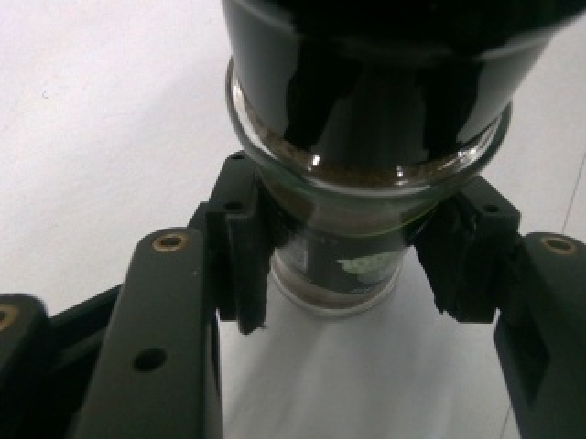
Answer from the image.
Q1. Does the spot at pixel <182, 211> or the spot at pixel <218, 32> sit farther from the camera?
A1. spot at pixel <218, 32>

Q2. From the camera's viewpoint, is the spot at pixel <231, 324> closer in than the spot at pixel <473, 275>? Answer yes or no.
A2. no

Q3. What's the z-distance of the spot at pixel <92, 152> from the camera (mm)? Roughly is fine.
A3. 149

